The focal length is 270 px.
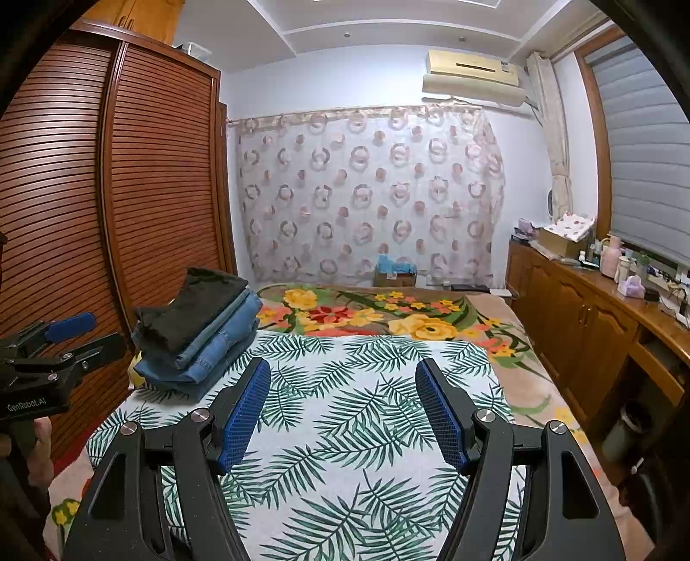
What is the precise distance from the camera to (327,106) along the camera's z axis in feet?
5.784

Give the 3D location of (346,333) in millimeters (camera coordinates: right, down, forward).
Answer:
(14, 140, 1093)

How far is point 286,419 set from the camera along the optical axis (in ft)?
1.173

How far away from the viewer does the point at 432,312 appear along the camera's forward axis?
124.5 centimetres

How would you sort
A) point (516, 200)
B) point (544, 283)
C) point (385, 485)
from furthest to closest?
1. point (516, 200)
2. point (544, 283)
3. point (385, 485)

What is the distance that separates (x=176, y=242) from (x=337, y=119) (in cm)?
156.0

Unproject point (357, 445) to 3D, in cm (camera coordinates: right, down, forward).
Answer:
(1.9, 18.7, 31.2)

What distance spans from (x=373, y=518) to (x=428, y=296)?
1326mm

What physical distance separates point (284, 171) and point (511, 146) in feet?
6.107

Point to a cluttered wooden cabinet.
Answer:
(604,311)

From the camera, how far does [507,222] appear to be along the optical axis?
1.802m

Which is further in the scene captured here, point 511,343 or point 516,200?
point 516,200

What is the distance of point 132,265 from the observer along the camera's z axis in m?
0.755

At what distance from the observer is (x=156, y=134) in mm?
744

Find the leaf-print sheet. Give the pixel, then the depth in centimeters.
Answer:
(345,432), 33.4 centimeters

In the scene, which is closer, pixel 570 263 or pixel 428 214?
pixel 570 263

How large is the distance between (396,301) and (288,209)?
1277 millimetres

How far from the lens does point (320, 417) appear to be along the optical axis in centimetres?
36.2

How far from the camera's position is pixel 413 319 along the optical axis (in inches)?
46.78
